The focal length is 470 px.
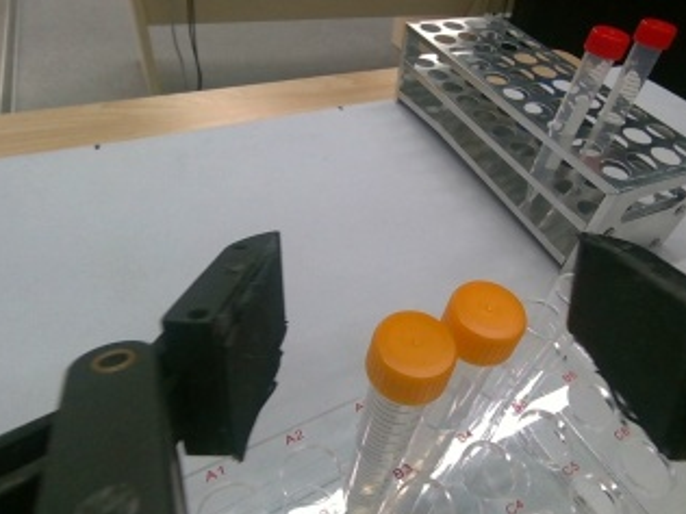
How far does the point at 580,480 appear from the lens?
0.682 feet

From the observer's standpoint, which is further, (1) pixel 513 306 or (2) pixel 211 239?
(2) pixel 211 239

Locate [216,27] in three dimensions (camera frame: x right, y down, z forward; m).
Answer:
(-0.618, -1.128, 2.357)

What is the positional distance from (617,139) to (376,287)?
0.593ft

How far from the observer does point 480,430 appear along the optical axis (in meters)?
0.221

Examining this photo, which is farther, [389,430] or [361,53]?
[361,53]

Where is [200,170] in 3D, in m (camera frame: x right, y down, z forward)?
(-0.102, -0.063, 0.351)

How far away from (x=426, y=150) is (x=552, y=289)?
0.163 m

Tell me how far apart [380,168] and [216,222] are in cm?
13.5

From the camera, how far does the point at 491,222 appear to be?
333 mm

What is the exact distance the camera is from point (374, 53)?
2.310m

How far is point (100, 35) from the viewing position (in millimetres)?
2162

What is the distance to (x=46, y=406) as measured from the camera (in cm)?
22.0

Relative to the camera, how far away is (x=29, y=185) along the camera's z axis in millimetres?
324

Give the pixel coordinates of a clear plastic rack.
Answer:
(528,454)

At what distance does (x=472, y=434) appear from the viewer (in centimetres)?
21.8

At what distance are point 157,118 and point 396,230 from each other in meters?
0.254

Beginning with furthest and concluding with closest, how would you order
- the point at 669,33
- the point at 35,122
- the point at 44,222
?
the point at 35,122
the point at 44,222
the point at 669,33
